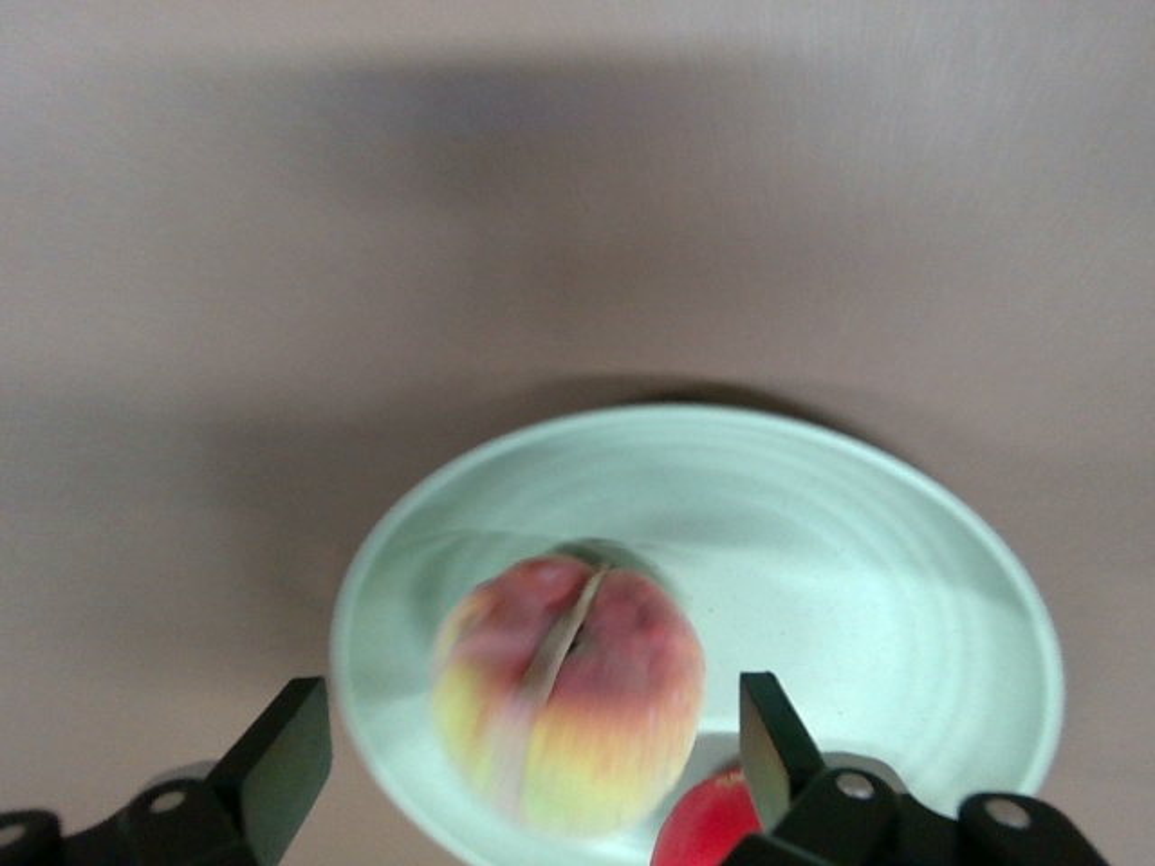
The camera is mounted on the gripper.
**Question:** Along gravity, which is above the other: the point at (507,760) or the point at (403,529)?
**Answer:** the point at (507,760)

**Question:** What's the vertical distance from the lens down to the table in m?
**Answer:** approx. 0.192m

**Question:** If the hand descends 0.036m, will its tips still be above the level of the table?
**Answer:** yes

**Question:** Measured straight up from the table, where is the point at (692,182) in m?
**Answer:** approx. 0.000m

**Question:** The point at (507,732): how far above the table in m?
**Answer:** approx. 0.069m

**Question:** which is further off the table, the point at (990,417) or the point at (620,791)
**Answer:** the point at (620,791)

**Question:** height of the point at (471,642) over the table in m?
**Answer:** approx. 0.050m

